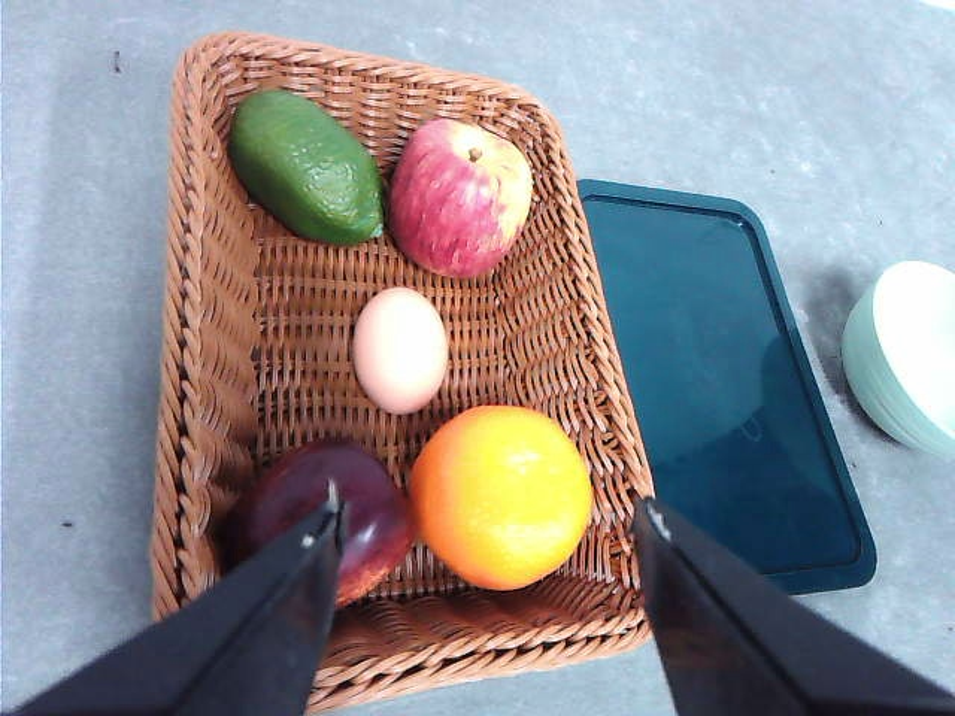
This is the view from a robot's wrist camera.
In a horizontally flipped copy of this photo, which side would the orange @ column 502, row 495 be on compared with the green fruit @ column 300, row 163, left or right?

left

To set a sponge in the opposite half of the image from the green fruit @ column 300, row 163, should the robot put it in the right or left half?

right

